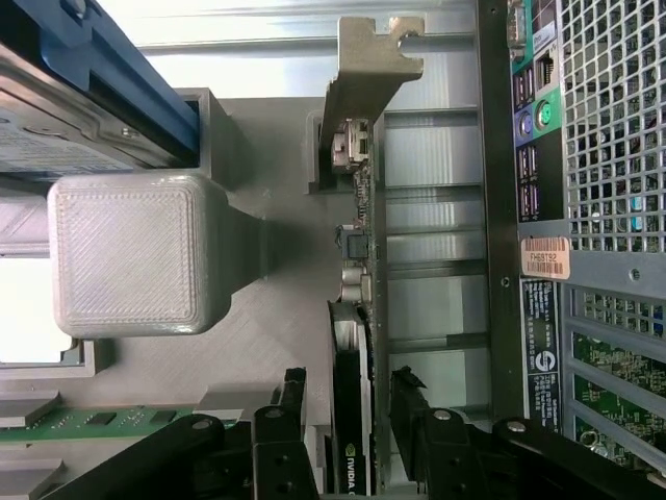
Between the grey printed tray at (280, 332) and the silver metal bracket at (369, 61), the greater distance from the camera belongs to the grey printed tray.
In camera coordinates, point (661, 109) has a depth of 11.7 centimeters.
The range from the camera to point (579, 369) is 19.0 centimeters.
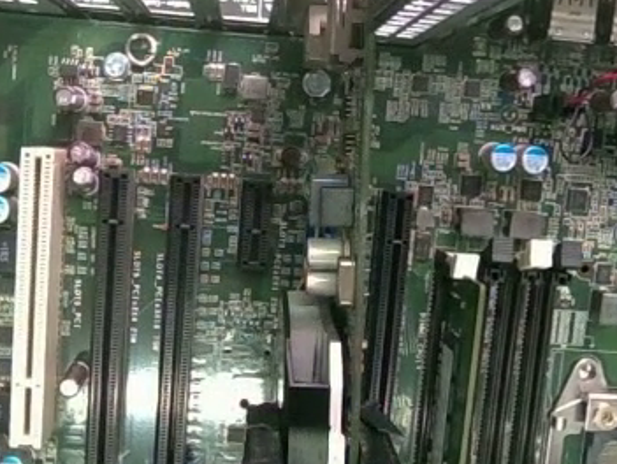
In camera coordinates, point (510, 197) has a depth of 21.3 centimeters.
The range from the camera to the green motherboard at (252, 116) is 20.4 centimeters.
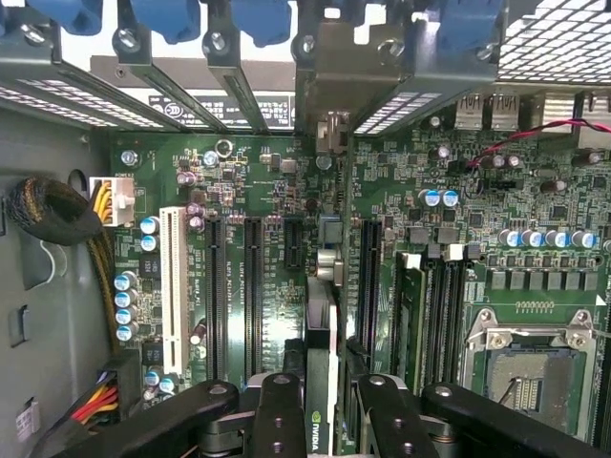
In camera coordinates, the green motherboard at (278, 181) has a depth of 19.7 centimeters.
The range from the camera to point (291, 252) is 19.8 centimeters.
